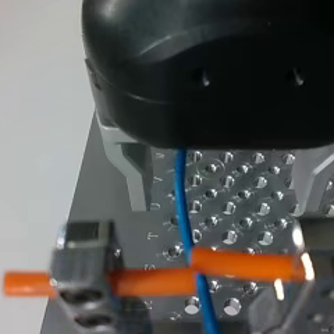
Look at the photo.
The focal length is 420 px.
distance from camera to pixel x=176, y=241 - 233mm
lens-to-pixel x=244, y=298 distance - 211mm
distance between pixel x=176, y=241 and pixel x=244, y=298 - 48mm
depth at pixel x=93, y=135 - 291mm
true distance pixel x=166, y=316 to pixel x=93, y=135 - 136mm
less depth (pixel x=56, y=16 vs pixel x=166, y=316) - Pixel x=166, y=316
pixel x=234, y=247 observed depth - 230mm
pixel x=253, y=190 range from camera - 254mm
